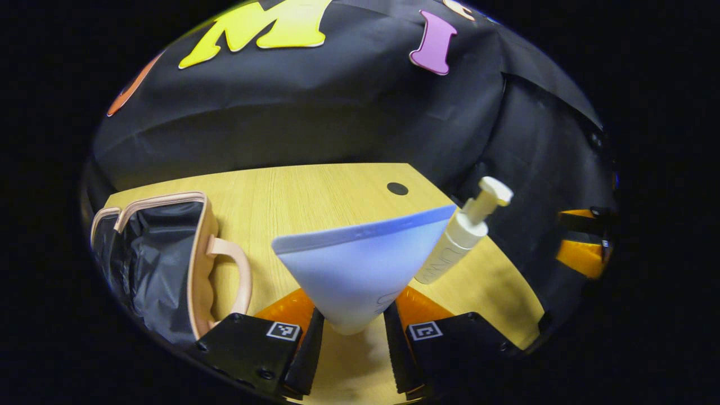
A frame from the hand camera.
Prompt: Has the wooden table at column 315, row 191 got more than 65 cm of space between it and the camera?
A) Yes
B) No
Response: B

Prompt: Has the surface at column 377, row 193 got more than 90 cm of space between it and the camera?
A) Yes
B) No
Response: B

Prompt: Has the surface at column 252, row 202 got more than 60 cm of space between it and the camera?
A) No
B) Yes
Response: A

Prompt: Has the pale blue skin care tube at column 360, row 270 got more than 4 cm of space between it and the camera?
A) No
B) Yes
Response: B

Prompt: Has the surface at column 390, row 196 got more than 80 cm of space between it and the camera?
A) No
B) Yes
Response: A

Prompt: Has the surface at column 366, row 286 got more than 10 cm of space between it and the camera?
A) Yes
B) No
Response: B

